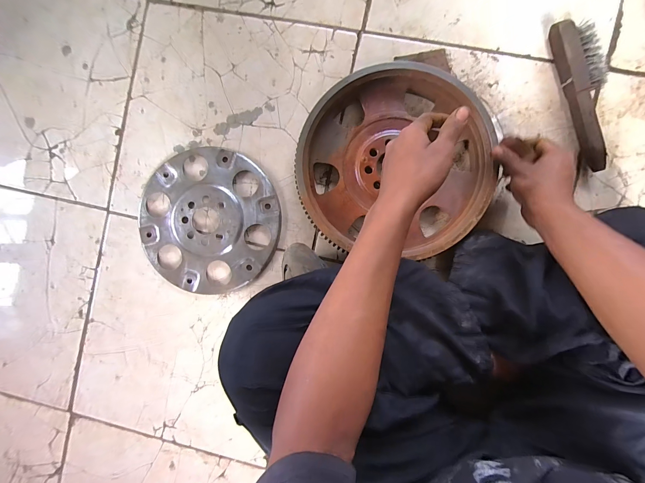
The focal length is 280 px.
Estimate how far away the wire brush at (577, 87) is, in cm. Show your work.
Edges: (559, 21), (599, 171)
True size parallel to the image plane ≈ 24.9 cm
Size in the image = √((599 − 559)² + (171 − 21)²) = 155 px
Distance from the camera = focal length × true size ÷ size in the image = 280 × 24.9 ÷ 155 = 45.0 cm
